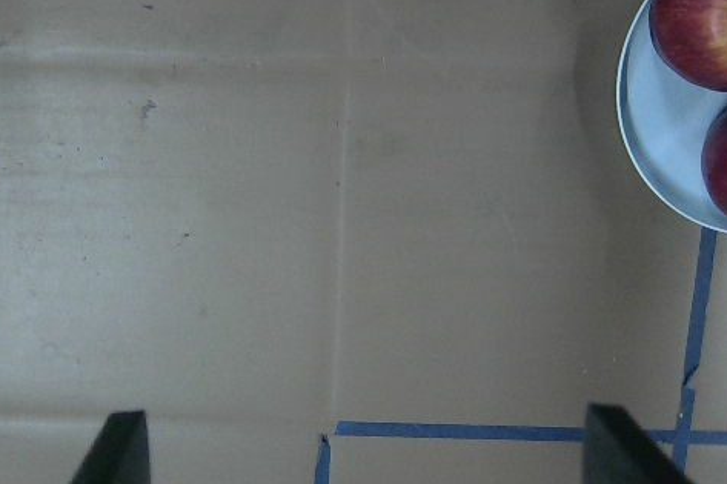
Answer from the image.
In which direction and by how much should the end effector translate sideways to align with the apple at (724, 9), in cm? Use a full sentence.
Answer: The lateral shift required before the jaws line up with the apple at (724, 9) is 19.5 centimeters right.
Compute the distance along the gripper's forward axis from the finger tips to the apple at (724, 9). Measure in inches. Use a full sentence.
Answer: Along where the gripper points, the separation between its tips and the apple at (724, 9) is 8.3 inches.
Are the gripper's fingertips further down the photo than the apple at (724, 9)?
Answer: Yes.
